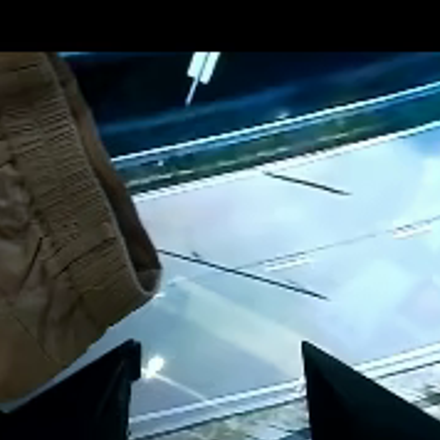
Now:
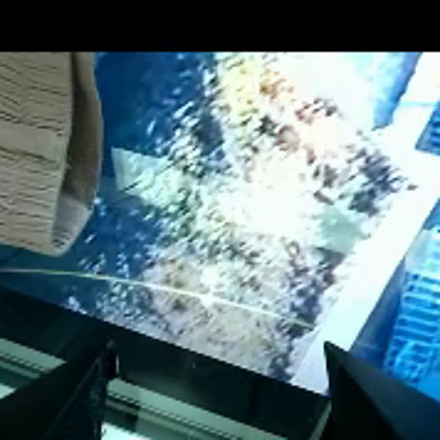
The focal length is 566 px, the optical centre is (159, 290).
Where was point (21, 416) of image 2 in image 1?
on the gripper
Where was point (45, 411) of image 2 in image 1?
on the gripper
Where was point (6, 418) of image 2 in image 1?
on the gripper
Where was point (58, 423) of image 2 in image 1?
on the gripper
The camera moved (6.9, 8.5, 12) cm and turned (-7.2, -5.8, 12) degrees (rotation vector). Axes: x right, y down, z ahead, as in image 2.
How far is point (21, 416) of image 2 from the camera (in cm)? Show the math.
Same point in image 1: it moves with the camera, so can't triangulate
Estimated depth: about 11.5 cm
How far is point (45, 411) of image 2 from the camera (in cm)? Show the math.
Same point in image 1: it moves with the camera, so can't triangulate
Estimated depth: about 11.8 cm
